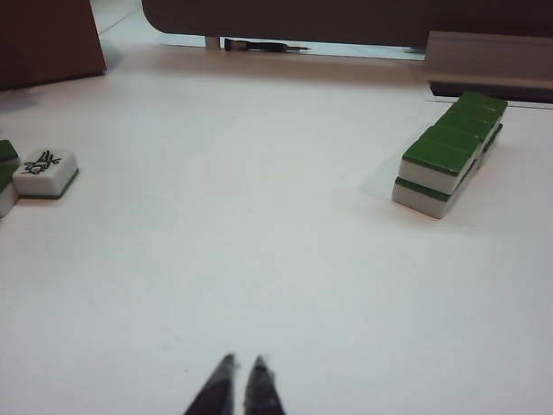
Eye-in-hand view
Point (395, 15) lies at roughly 57.7 cm from the camera.
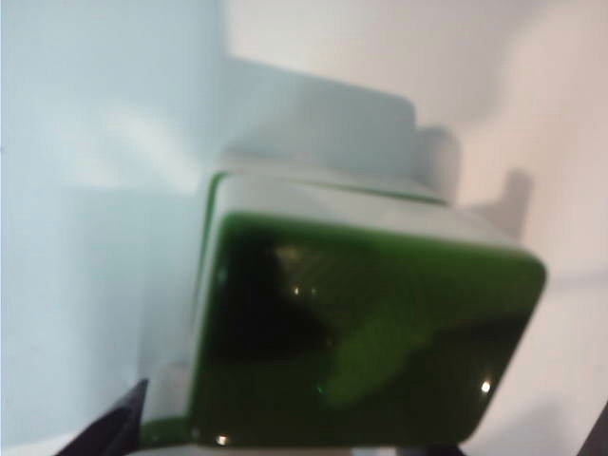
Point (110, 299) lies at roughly 9.1 cm from the camera.
